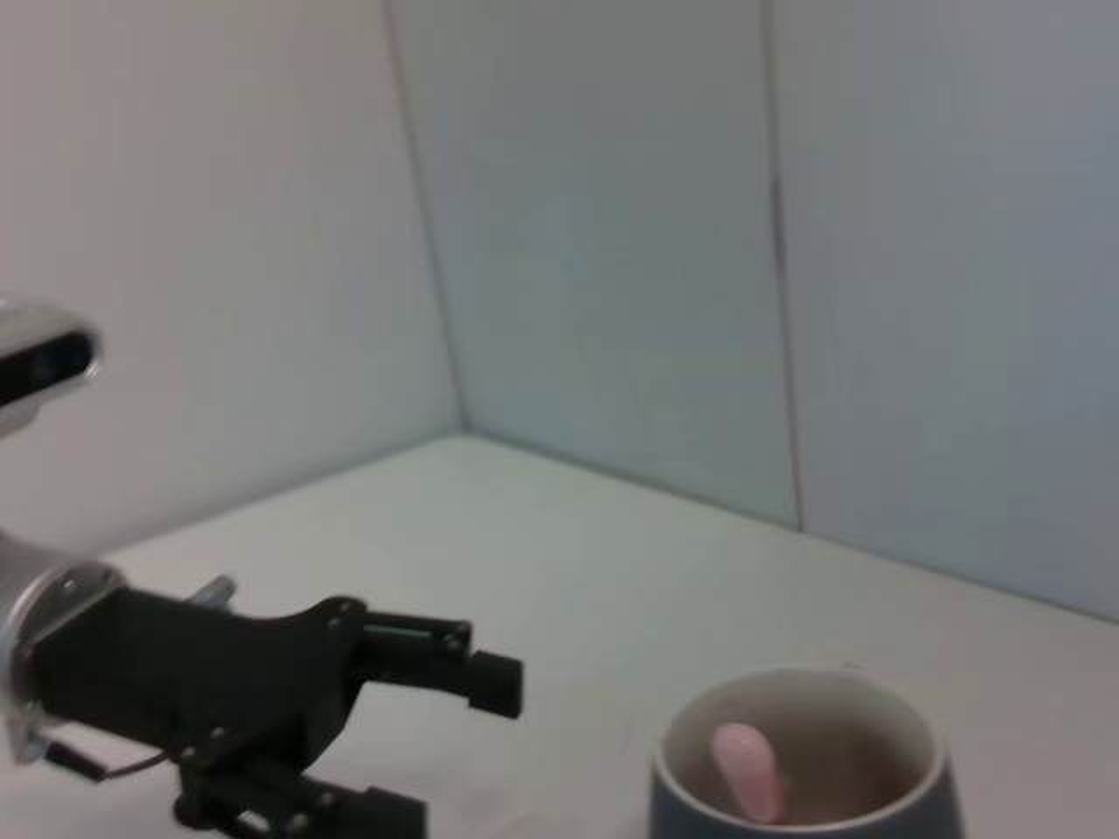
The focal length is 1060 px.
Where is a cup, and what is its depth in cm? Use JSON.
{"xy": [810, 780], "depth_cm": 32.0}
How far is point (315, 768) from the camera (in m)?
0.466
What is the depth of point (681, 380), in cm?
67.9
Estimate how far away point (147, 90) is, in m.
0.735
